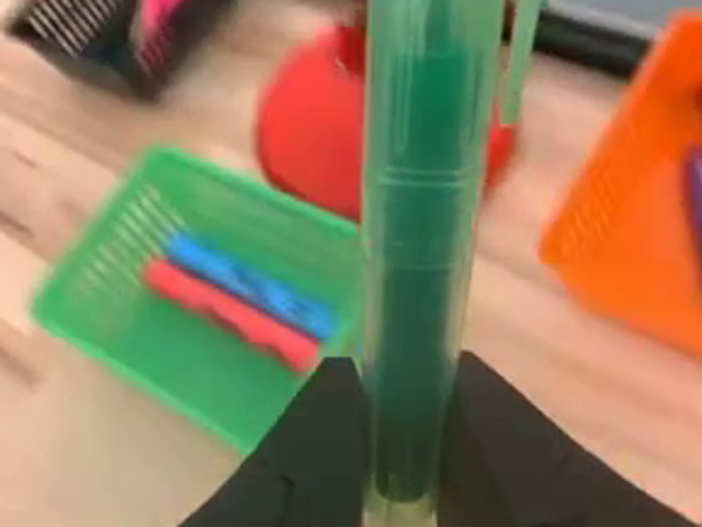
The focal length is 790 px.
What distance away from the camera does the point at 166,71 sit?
0.51 metres

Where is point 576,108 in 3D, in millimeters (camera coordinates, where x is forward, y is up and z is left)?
(440, 86, -124)

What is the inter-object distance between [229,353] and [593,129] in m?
0.23

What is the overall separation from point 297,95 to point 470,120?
387mm

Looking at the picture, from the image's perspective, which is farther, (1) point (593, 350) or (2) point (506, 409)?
(1) point (593, 350)

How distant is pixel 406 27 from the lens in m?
0.08

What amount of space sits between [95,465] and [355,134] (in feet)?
0.73

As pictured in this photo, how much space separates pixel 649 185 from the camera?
404 millimetres

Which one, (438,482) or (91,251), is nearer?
(438,482)

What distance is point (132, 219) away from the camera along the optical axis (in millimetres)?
421

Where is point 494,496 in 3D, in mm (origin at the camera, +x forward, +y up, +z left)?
(69, -20, -12)

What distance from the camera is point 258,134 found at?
449 mm

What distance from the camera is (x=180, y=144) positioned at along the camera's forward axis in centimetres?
49.4

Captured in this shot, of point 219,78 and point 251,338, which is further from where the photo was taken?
point 219,78

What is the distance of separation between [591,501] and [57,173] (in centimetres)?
49.5

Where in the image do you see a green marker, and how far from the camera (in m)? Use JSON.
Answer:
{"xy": [423, 129], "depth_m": 0.080}

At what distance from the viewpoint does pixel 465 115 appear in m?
0.08

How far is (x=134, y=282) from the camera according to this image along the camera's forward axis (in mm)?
431
